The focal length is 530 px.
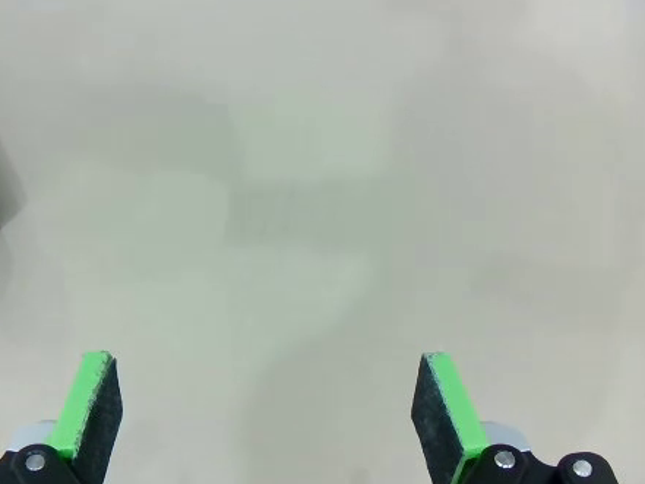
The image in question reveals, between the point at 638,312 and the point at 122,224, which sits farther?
the point at 638,312

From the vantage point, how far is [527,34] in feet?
0.88

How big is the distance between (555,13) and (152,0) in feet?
0.75

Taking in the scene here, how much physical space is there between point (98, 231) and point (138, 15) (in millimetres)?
114

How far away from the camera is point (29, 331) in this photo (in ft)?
0.81

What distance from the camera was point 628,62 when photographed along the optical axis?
27.8 centimetres

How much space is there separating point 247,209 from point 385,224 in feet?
0.23

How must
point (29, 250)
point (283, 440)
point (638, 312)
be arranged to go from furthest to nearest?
point (638, 312)
point (283, 440)
point (29, 250)

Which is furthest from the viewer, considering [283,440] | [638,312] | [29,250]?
[638,312]

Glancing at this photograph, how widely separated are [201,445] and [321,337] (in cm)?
8.8

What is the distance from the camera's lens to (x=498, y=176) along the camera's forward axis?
0.27 m

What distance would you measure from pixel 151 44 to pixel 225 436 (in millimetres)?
208

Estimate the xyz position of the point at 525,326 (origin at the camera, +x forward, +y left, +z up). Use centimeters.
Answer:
(28.0, -11.5, -4.8)

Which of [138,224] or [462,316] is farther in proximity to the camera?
[462,316]

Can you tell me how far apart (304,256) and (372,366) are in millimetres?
68

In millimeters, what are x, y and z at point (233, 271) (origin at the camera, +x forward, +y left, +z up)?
(258, 44, -15)

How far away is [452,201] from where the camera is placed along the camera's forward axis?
269 millimetres

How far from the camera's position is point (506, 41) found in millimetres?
267

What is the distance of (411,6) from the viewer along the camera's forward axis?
26.0cm

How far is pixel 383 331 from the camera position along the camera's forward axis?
0.885 feet

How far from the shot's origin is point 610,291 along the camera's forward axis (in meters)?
0.29

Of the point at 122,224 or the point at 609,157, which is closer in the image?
the point at 122,224

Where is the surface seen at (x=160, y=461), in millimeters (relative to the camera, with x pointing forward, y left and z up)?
(261, 86, -120)
